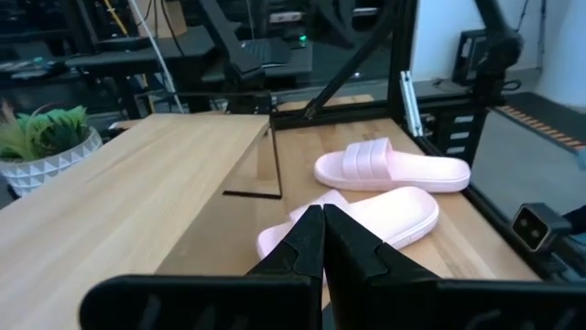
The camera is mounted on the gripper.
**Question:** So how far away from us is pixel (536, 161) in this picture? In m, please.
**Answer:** About 1.811 meters from the camera.

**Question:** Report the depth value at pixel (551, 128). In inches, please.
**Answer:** Around 84.1 inches.

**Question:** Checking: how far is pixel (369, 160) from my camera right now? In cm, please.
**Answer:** About 47.9 centimeters.

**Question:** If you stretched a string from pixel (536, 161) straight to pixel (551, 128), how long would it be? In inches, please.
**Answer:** The distance is about 22.0 inches.

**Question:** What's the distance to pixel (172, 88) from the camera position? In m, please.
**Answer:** Pixel (172, 88) sits about 0.978 meters away.

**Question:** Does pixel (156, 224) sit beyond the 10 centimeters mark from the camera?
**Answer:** Yes.

